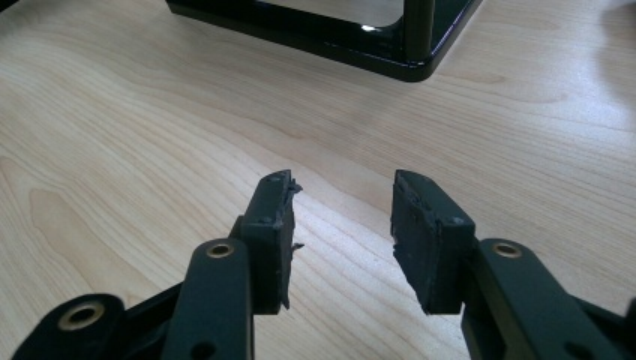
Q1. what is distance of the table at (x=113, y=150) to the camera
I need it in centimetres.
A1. roughly 23.3 centimeters

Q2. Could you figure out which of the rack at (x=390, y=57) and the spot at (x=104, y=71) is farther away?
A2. the spot at (x=104, y=71)

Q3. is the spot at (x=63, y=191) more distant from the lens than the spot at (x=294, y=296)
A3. yes

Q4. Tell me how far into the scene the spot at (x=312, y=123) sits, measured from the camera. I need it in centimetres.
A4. roughly 20.8 centimeters

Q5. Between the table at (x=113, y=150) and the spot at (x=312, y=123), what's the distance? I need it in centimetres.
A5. roughly 14.6 centimeters

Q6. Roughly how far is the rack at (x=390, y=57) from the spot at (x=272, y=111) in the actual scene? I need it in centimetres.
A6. roughly 8.5 centimeters

